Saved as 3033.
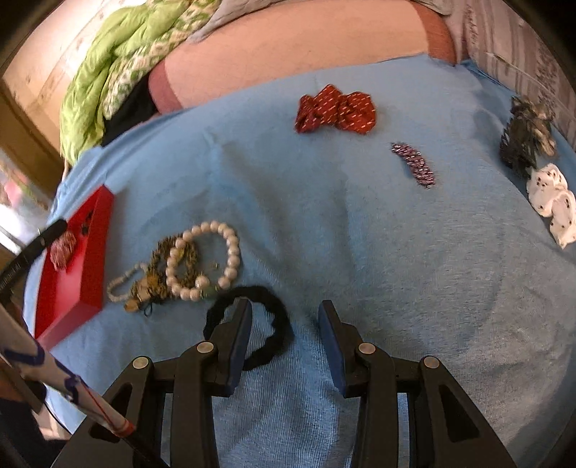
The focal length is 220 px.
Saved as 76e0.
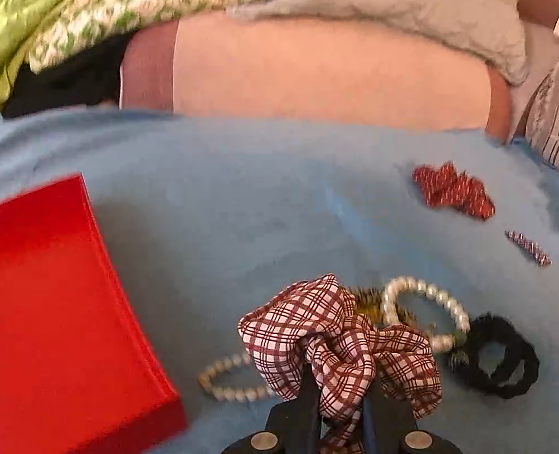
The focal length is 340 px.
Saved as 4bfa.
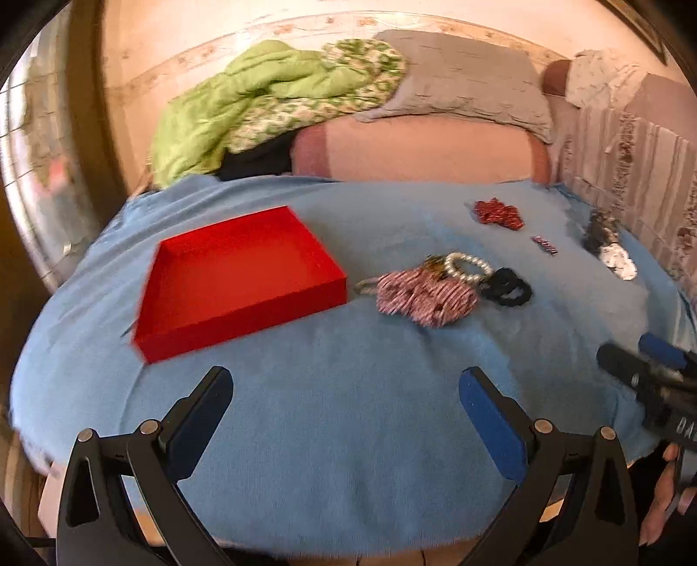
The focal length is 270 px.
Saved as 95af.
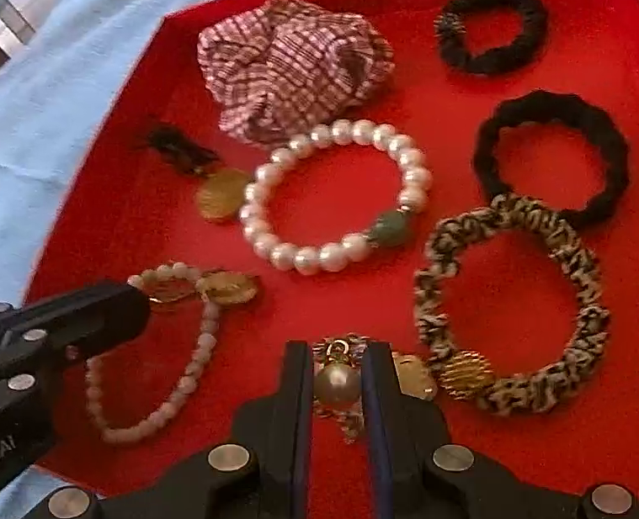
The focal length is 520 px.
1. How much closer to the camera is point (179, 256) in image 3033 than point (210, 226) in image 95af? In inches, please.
1.3 inches
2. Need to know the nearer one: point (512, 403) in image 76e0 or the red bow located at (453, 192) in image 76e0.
point (512, 403) in image 76e0
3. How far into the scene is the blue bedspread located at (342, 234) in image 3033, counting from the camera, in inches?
5.9 inches
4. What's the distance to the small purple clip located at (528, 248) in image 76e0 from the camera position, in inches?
11.6 inches
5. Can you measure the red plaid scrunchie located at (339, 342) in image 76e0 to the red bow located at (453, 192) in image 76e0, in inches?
11.1 inches
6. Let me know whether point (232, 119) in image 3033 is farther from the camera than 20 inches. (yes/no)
no
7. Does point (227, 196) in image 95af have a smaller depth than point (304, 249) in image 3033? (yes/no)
no
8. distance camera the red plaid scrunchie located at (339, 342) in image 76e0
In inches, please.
4.2 inches
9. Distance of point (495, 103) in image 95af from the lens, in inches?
7.2 inches
